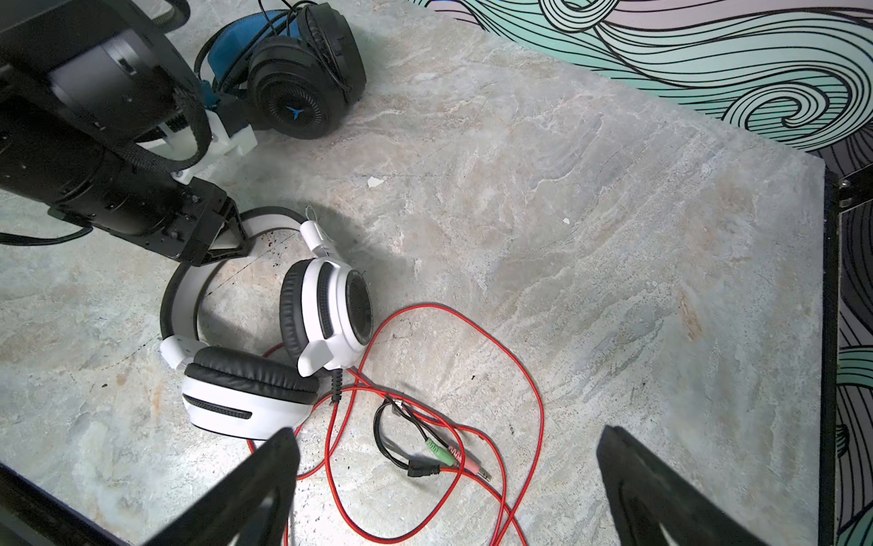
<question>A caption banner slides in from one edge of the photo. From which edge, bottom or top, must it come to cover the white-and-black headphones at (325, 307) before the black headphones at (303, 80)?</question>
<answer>bottom</answer>
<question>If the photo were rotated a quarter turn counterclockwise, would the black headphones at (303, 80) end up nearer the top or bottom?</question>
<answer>bottom</answer>
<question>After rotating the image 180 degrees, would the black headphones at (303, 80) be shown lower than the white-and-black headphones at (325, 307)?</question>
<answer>yes</answer>
